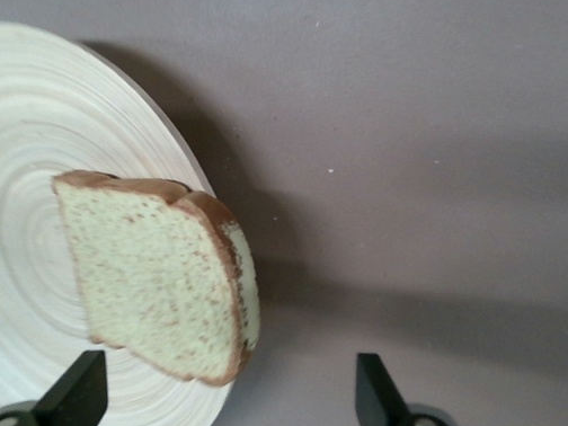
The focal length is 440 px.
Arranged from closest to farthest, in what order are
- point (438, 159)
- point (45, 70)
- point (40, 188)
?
point (438, 159)
point (45, 70)
point (40, 188)

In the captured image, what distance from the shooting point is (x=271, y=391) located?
0.276 metres

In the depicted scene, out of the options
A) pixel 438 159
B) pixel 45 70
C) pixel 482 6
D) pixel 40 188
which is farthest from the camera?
pixel 40 188

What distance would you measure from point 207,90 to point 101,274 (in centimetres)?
11.9

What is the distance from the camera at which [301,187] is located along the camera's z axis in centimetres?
23.1

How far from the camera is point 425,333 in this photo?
23.1cm

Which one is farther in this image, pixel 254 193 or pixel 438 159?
pixel 254 193

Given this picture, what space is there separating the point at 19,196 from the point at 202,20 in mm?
169

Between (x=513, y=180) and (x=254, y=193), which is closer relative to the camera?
(x=513, y=180)

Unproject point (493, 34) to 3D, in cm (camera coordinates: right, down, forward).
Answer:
(8.8, -7.5, 18.5)

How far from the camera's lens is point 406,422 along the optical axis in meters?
0.110

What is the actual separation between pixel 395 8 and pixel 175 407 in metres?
0.248

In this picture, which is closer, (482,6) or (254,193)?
(482,6)

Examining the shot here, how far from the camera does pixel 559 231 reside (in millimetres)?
198

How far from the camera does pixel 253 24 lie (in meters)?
0.216

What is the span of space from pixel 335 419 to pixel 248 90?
199mm

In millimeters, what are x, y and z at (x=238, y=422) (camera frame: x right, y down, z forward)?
(-31, 140, 293)

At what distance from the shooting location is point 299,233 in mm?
239

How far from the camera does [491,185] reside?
20.1cm

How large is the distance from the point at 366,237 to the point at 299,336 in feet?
0.246

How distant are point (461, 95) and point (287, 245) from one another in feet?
0.375

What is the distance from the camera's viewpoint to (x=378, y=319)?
0.780 ft

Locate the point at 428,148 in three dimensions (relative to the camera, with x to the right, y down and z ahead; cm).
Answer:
(6.7, -3.0, 20.6)
